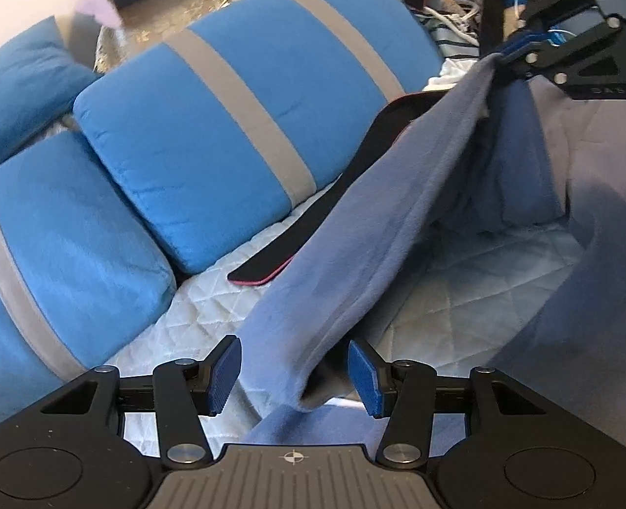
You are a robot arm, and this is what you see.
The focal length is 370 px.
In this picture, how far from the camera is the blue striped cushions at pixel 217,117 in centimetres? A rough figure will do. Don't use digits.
Forty-five centimetres

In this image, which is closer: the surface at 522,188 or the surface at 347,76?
The surface at 522,188

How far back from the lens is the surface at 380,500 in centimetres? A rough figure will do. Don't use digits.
Five centimetres

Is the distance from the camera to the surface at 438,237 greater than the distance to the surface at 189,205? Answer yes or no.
No

